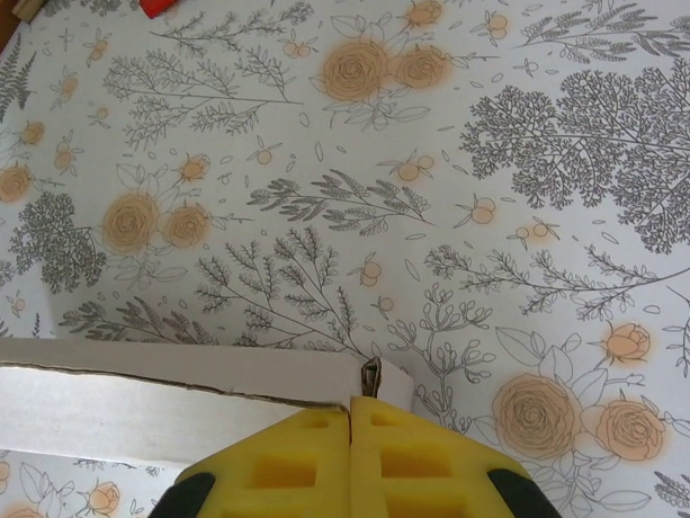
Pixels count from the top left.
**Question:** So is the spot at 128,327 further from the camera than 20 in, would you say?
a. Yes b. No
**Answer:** b.

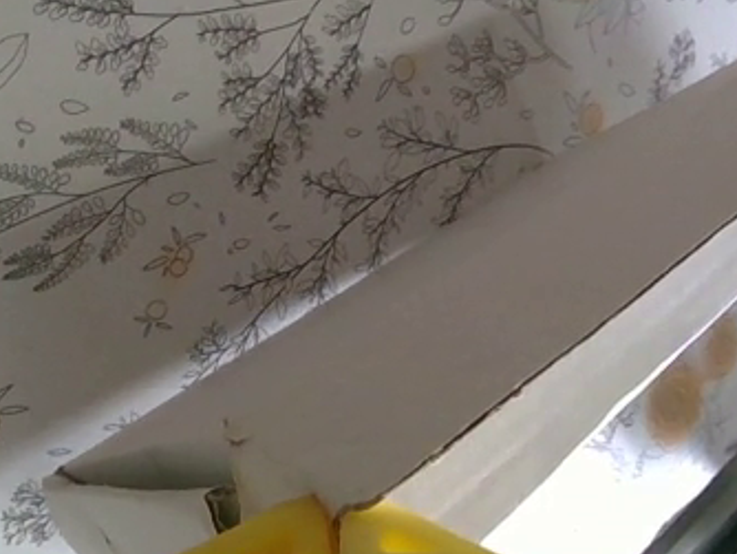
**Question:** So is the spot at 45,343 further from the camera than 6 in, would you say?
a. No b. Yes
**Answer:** b.

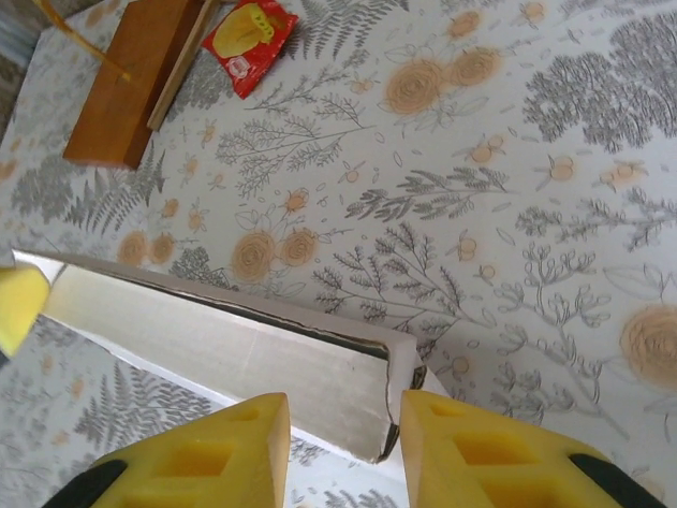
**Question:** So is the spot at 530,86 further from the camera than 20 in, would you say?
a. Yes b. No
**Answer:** b.

